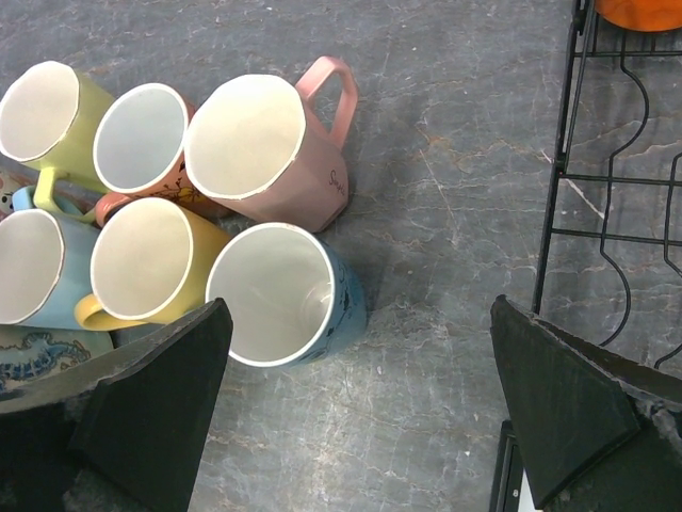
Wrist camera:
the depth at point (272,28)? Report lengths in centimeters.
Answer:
44.2 centimeters.
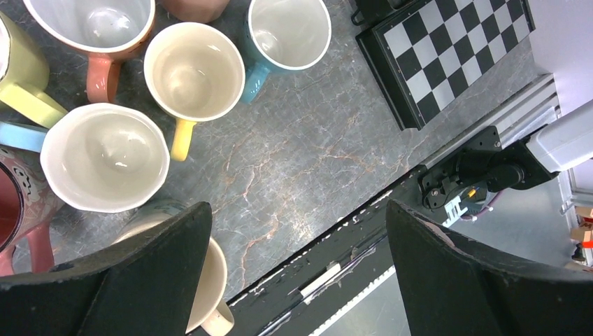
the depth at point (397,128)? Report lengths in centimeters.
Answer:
46.9 centimeters.
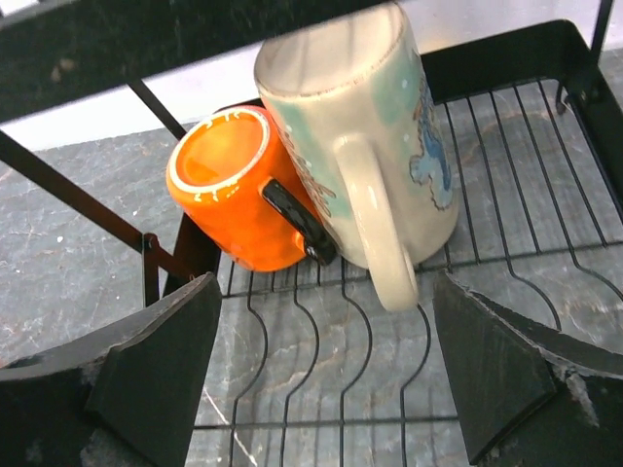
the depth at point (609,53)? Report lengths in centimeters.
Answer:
33.3 centimeters.
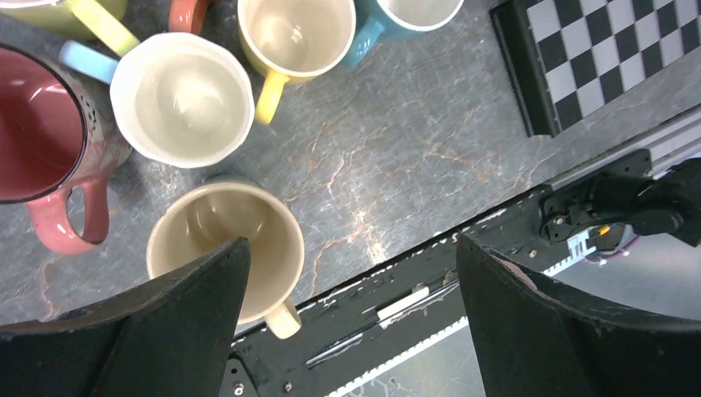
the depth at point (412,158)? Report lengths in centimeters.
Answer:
40.2 centimeters.
